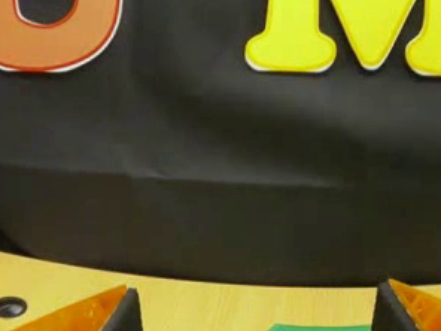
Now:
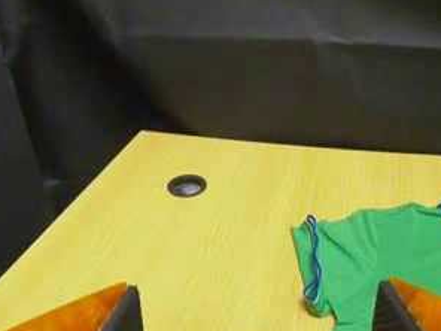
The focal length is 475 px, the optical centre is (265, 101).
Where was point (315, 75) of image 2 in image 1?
[130, 206]
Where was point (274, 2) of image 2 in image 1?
[87, 131]
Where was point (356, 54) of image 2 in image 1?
[169, 187]
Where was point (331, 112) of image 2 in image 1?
[151, 243]
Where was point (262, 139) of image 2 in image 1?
[89, 265]
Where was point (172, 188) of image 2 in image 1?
out of view
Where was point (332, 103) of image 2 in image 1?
[151, 235]
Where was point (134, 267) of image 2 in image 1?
out of view
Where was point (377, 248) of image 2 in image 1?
out of view
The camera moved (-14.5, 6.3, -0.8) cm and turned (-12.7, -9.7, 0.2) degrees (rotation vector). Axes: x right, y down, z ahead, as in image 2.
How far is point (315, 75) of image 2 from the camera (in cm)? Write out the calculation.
In image 1: (130, 206)
Lens distortion: too large to triangulate
Depth ≈ 66.9 cm
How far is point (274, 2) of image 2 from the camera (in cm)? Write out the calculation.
In image 1: (87, 131)
Lens distortion: too large to triangulate
Depth ≈ 64.0 cm
